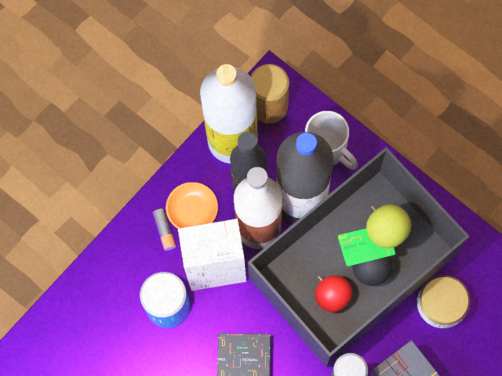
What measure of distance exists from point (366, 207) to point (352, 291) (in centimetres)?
15.0

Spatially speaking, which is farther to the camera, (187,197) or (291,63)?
(291,63)

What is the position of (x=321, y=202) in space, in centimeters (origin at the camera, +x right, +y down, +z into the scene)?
(11.4, 2.4, 196.2)

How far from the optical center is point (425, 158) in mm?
2779

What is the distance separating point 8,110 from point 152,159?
0.363 metres

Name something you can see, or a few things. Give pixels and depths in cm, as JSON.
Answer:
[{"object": "bottle", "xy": [228, 109], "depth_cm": 187.3}]

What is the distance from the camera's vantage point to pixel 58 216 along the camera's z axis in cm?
275.3

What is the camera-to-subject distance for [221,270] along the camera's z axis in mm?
1937

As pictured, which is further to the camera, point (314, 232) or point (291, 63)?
point (291, 63)

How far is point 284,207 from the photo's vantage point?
202.2 centimetres

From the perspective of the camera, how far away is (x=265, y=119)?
2.106 meters

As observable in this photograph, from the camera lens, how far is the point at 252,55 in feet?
9.379

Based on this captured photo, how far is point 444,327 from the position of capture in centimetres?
201.2

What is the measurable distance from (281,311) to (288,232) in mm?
142

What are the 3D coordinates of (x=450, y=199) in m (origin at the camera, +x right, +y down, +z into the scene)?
(0.346, 0.020, 2.084)

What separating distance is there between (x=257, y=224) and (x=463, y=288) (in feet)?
1.224

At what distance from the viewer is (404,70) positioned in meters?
2.841
